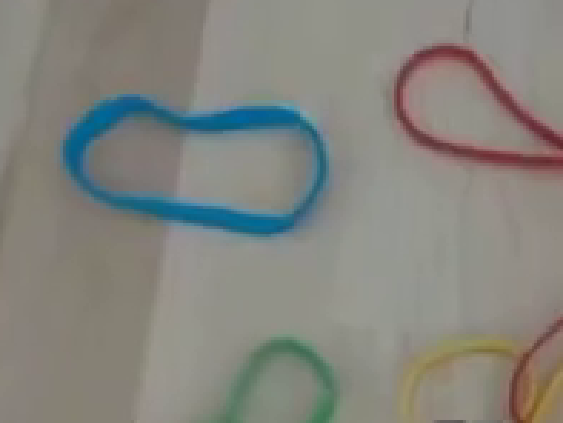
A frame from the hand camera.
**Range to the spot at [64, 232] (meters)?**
Its depth is about 0.258m.

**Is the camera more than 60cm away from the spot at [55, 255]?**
No

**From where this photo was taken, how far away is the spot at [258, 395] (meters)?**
That's 0.236m.

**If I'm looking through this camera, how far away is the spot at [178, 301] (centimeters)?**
That's 24.7cm.

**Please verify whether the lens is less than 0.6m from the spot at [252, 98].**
Yes

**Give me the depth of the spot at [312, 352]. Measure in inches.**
Roughly 9.3in.

